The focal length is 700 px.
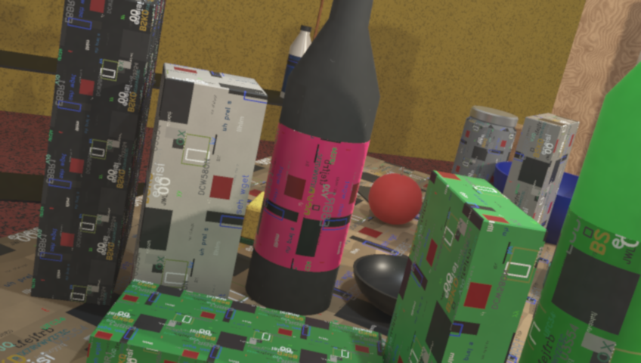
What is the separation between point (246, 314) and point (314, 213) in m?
0.11

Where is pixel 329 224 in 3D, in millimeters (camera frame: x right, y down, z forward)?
(7, 34, 563)

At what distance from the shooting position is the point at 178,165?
1.577ft

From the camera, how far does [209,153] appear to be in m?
0.48

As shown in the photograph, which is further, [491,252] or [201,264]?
[201,264]

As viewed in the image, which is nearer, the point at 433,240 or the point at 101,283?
the point at 433,240

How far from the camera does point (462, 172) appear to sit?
1031 mm

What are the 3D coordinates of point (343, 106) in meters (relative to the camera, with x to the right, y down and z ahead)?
(0.017, -0.057, 0.533)

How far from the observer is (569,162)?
6.611ft

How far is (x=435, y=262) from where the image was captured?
0.41 metres

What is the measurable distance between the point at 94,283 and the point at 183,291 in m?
0.08

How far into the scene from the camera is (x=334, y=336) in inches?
18.65

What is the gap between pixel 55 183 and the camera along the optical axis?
0.49 metres

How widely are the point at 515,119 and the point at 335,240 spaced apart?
53.0 cm

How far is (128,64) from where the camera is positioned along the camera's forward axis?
47.8cm

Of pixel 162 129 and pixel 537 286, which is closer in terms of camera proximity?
pixel 162 129

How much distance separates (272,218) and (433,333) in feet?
0.67

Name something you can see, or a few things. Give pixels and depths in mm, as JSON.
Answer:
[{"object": "jar", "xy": [484, 143], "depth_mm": 1008}, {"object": "box", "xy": [198, 179], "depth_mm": 487}]
